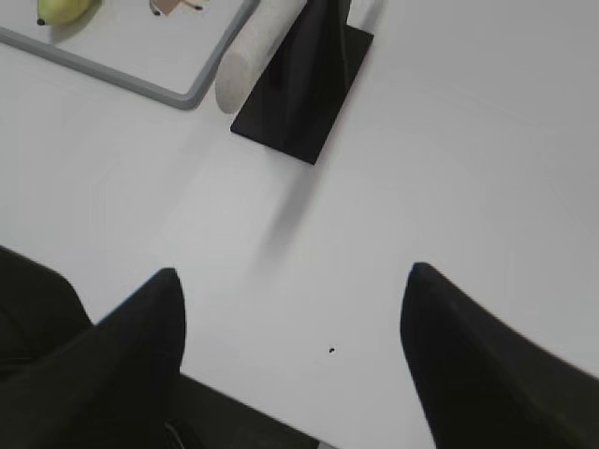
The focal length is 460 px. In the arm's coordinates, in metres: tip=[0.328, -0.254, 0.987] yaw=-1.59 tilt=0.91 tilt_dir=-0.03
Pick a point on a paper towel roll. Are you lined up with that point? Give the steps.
Paper towel roll: pixel (257, 51)
Going straight down, the gripper lands at: (287, 391)
Gap right in the picture ≈ -0.016 m
Gap up in the picture ≈ 0.148 m
Picture right, in the arm's axes = (cos(yaw), sin(yaw)) = (cos(-1.59), sin(-1.59)) = (-0.019, -1.000)
Picture up, in the arm's axes = (-sin(yaw), cos(yaw)) = (1.000, -0.019)
Move = gap right × picture right + gap up × picture up = -0.016 × (-0.019, -1.000) + 0.148 × (1.000, -0.019) = (0.148, 0.013) m
Goal = tip + move = (0.328, -0.254) + (0.148, 0.013) = (0.476, -0.241) m
Distance to move = √(0.148² + 0.013²) = 0.149 m
Lined up (within 0.02 m)? 0.149 ≥ 0.02, so no
